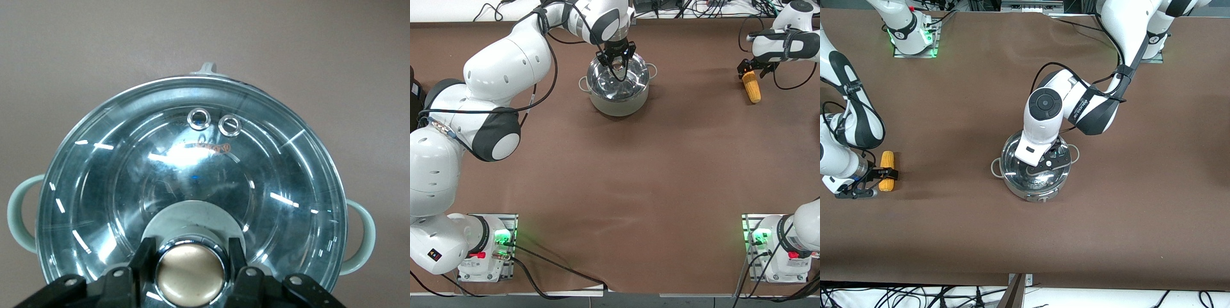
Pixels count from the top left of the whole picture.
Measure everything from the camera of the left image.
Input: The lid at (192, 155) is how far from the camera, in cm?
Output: 18.7 cm
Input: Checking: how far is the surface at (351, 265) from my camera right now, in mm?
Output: 215 mm
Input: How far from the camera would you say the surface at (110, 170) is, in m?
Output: 0.190 m
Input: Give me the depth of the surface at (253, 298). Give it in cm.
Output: 9.0 cm
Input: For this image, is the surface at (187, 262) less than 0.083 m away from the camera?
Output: No
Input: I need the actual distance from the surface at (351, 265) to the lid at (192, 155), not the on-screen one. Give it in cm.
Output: 17.0 cm
